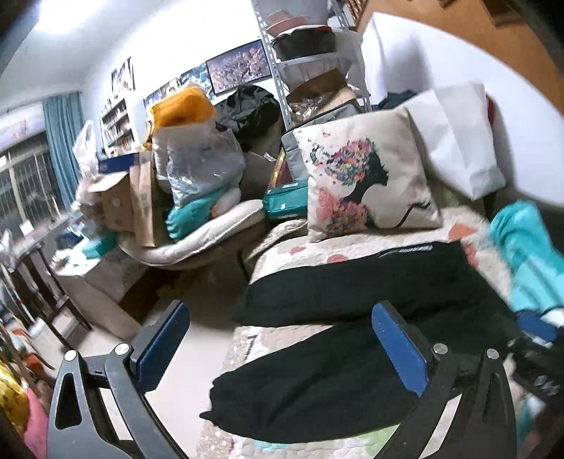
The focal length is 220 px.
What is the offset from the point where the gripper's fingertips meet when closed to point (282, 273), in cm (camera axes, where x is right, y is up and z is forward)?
(0.4, -4.9, 38.3)

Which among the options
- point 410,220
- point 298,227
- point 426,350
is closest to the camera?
point 426,350

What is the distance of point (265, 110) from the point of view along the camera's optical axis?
97.4cm

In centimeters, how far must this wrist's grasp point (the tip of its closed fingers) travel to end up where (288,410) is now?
23.2

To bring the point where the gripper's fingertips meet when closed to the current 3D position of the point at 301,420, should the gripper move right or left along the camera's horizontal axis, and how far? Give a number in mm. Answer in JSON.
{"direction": "right", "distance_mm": 28}

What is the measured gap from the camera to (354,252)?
1.681 ft

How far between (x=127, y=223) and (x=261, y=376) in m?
0.880

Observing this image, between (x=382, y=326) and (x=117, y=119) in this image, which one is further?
(x=117, y=119)

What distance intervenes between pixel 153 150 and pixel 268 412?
0.990m

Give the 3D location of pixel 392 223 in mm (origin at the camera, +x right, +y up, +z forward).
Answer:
(285, 38, 506)

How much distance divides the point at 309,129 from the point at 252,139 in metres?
0.534

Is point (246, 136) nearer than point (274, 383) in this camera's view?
No

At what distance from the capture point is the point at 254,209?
2.235 feet

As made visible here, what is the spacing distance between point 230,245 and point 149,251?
0.371m

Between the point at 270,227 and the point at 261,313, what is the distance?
1.105ft

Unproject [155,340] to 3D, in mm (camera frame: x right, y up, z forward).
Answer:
(-53, -43, 73)

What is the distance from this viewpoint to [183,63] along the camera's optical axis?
1.809m

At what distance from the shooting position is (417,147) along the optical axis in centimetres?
53.9

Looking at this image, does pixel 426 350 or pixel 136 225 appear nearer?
pixel 426 350

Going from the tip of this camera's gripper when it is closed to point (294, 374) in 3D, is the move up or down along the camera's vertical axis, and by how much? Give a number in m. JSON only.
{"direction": "down", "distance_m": 0.175}

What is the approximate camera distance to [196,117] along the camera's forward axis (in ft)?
2.757

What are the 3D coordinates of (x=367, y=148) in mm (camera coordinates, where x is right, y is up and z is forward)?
(230, 238, 512)

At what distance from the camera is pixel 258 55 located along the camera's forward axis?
1.723 meters

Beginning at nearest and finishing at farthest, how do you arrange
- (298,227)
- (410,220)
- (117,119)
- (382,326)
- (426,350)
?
(426,350)
(382,326)
(410,220)
(298,227)
(117,119)

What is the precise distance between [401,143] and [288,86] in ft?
2.468

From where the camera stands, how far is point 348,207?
53.5cm

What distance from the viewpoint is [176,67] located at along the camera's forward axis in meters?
1.840
